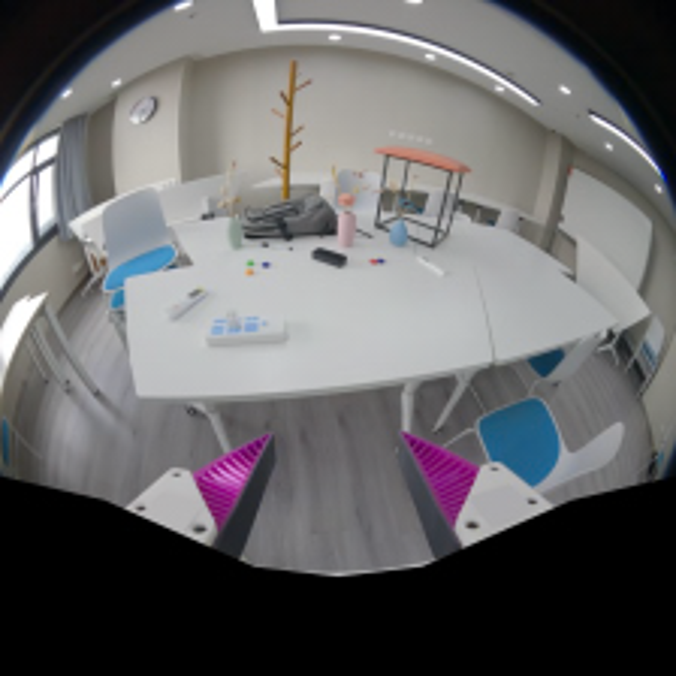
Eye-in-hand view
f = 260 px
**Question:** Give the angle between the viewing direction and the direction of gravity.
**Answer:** 46°

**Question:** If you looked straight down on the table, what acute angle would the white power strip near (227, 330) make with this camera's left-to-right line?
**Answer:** 7°

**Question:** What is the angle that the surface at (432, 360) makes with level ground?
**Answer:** 0°

